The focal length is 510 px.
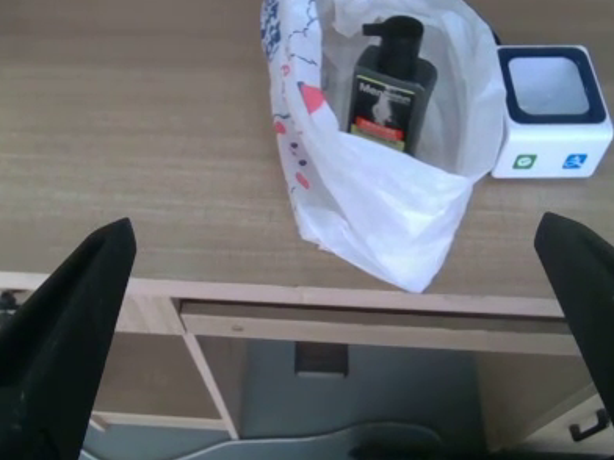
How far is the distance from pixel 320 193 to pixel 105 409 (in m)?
0.69

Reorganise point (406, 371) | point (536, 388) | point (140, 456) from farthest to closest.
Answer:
point (406, 371)
point (140, 456)
point (536, 388)

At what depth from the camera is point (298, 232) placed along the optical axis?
429 mm

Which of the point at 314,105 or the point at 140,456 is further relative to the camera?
the point at 140,456

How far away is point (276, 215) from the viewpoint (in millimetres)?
439

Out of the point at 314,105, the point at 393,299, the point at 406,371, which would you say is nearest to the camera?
the point at 314,105

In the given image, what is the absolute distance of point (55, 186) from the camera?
17.70 inches

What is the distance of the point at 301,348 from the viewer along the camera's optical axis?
1.07m

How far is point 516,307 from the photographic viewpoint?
1.360ft

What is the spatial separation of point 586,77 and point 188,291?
0.38 m

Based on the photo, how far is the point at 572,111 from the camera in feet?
1.47

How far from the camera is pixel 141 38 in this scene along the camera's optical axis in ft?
1.89

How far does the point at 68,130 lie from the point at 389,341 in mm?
371

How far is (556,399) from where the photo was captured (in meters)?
0.74

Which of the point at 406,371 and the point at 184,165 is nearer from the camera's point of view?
the point at 184,165

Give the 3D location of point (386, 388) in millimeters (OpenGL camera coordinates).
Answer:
(153, -317, -1034)

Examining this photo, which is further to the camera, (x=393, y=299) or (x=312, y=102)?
(x=393, y=299)

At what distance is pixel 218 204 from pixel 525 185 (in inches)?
10.62

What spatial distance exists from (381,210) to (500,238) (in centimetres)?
14.9

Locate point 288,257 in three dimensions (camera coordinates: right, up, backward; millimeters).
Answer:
(-16, -23, -414)

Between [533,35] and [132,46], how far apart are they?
1.457 ft

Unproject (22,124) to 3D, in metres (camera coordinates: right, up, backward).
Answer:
(-0.274, 0.101, -0.494)

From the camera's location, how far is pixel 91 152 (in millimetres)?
475
